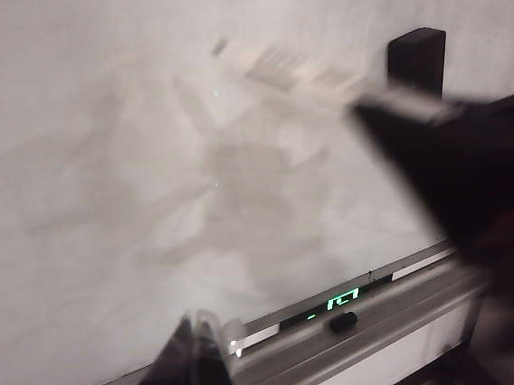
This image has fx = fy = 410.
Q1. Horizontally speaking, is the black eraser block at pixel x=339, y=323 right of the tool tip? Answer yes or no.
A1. Yes

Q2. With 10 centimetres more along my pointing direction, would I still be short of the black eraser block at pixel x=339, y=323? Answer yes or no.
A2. Yes

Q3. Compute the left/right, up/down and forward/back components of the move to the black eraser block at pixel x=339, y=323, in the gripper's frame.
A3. Right by 13.6 centimetres, down by 32.4 centimetres, forward by 28.0 centimetres

